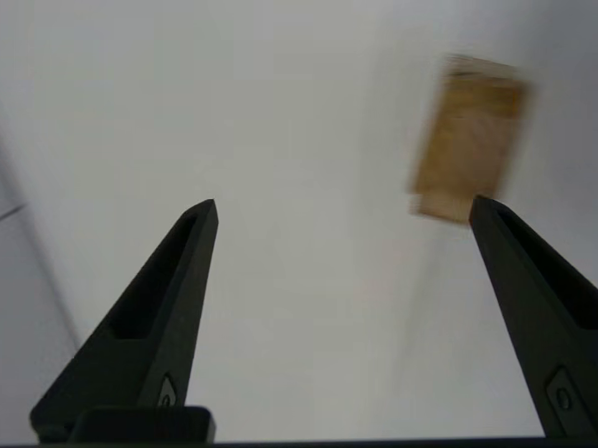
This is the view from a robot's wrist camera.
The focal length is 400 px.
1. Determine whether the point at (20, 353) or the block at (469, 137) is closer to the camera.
The closer one is the block at (469, 137).
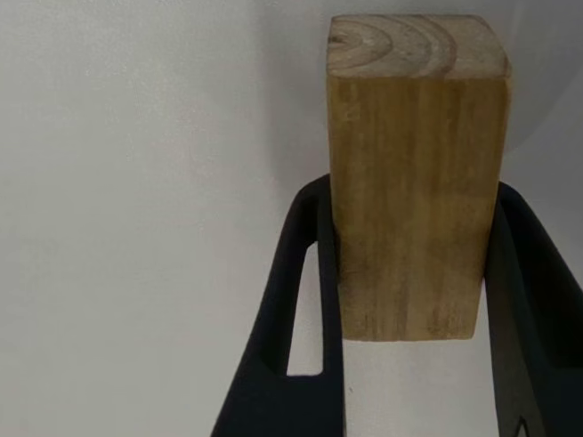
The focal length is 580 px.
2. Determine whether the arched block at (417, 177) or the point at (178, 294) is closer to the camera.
The closer one is the arched block at (417, 177).
